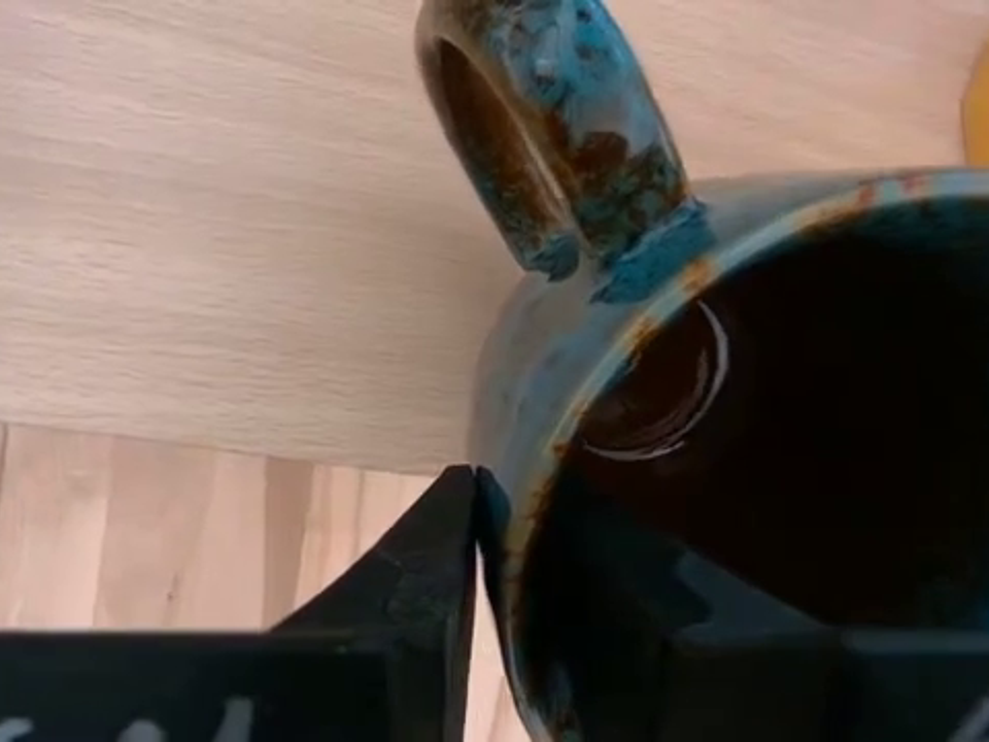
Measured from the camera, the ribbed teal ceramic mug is 14.3 cm away.
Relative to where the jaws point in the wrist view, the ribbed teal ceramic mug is 0.8 cm up.
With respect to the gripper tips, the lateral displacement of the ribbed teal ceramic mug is 6.3 cm right.
